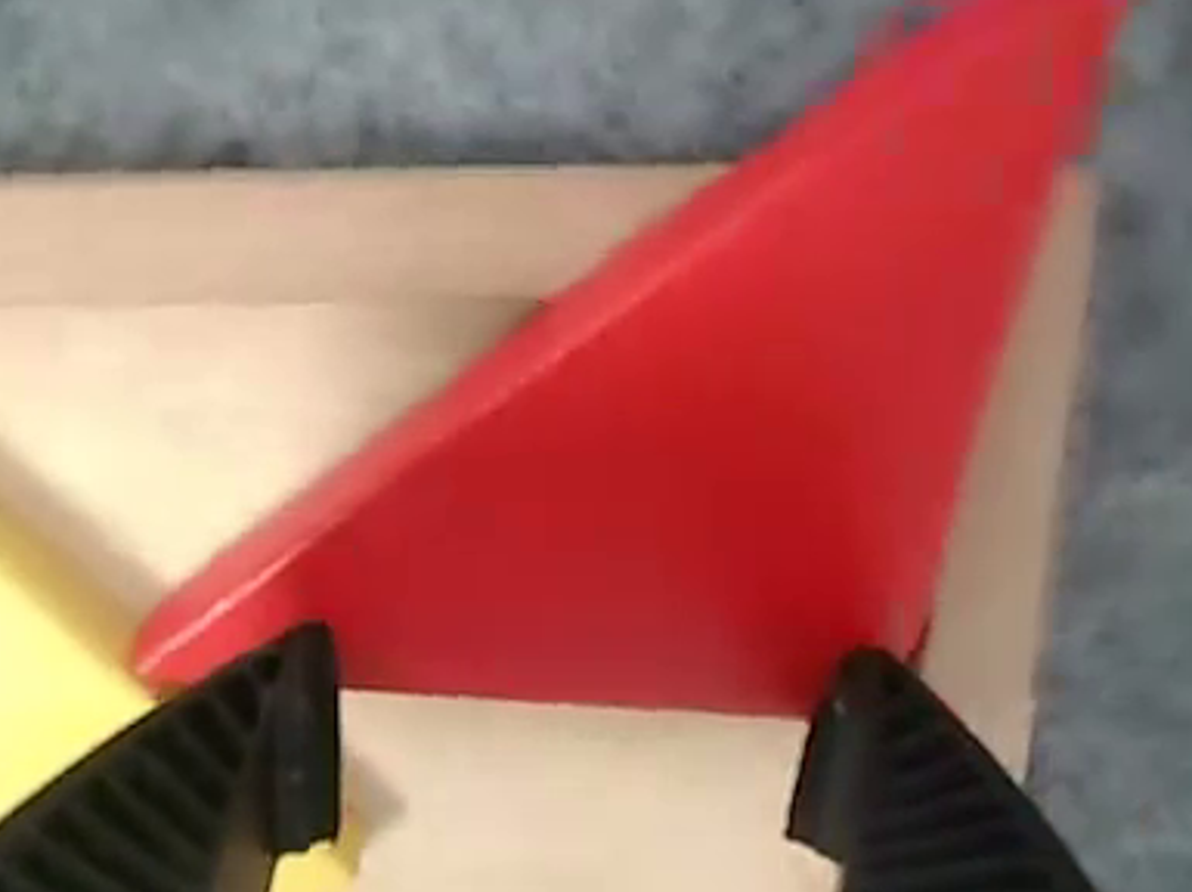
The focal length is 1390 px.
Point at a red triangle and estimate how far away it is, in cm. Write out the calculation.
Position in the image: (688, 490)
Opposite edges: (605, 260), (909, 644)
Span in the image = sqrt((909 - 605)**2 + (644 - 260)**2) = 490 px
True span ~ 4.4 cm
Depth = focal length * true span / span in the image = 1390 * 4.4 / 490 = 12.5 cm
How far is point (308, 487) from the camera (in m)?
0.128
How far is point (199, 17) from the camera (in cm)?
12.0
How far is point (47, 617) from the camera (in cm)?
12.9
